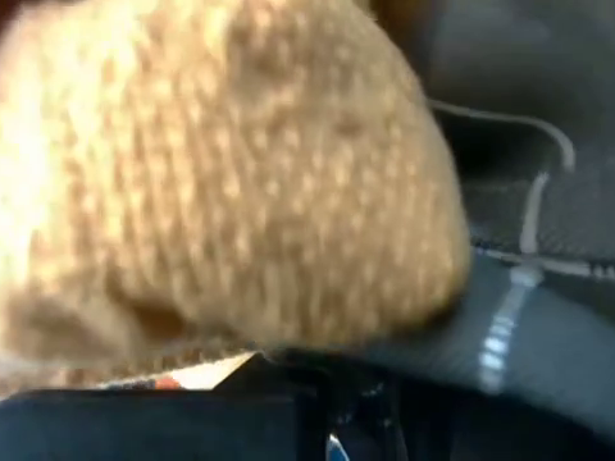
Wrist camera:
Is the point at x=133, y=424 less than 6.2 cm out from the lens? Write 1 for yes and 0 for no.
1
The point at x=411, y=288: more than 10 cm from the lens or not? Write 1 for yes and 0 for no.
0
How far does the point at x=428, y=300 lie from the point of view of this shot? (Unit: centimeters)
Around 6.7 cm
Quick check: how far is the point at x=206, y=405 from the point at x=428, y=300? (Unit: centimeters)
Around 4.3 cm
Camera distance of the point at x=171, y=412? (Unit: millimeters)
Around 35 mm
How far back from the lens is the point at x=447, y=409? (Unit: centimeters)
Around 6.6 cm
